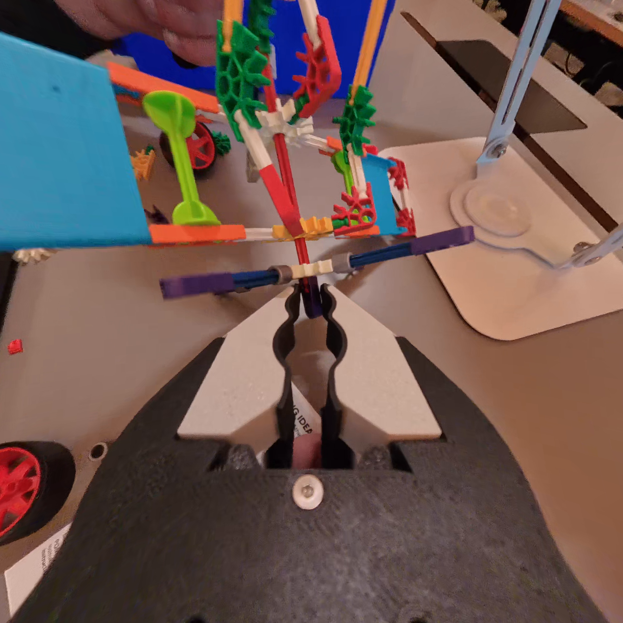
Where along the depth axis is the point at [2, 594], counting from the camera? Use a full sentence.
Looking through the camera, the point at [2, 594] is about 4.6 inches away.

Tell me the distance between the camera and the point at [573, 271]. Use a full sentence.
From where the picture was taken, the point at [573, 271] is about 8.7 inches away.

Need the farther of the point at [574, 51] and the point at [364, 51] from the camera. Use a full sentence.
Of the point at [574, 51] and the point at [364, 51], the one with the larger depth is the point at [574, 51].

